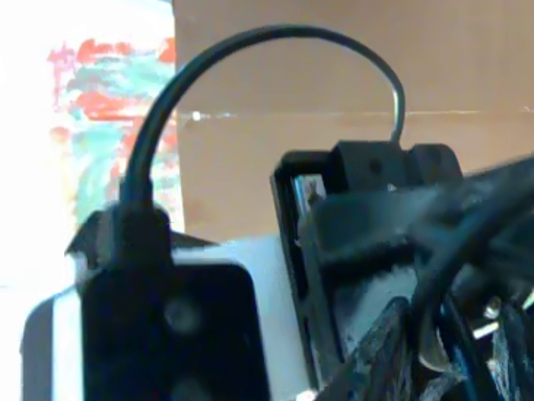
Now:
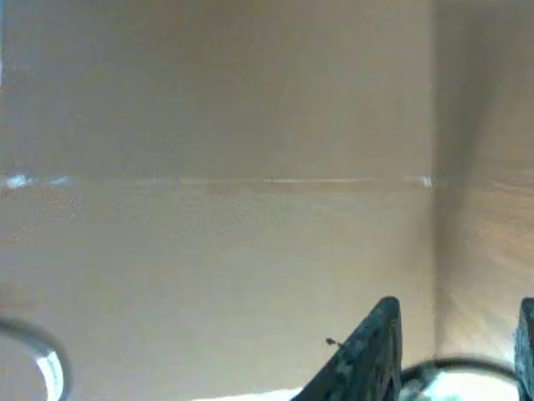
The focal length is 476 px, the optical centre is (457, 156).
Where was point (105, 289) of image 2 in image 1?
[267, 207]
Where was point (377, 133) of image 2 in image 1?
[495, 65]
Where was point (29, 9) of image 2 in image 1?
out of view
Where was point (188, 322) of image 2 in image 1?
hidden
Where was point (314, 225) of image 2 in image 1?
hidden
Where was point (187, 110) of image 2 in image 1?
[322, 48]
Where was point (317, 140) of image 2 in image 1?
[438, 74]
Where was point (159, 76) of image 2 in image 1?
[297, 18]
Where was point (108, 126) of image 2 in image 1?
[259, 66]
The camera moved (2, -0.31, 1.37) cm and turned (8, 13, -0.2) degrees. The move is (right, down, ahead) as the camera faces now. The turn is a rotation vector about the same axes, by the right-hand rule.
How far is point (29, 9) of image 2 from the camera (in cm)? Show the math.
Match in image 1: out of view, so can't triangulate
Depth by eye: about 80.7 cm
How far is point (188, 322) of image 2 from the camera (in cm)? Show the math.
Match in image 1: hidden, so can't triangulate
Depth by eye: about 86.1 cm
